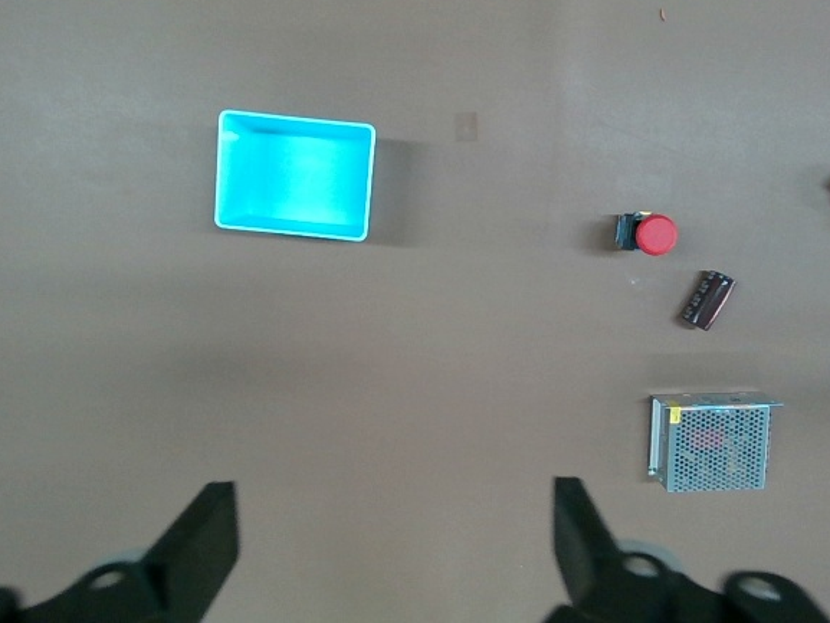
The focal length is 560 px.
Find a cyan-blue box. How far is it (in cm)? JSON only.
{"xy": [295, 174], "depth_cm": 58.4}
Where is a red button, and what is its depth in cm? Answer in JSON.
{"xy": [655, 235], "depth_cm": 52.3}
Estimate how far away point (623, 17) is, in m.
0.567
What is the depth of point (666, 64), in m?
0.574
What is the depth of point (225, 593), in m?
0.654
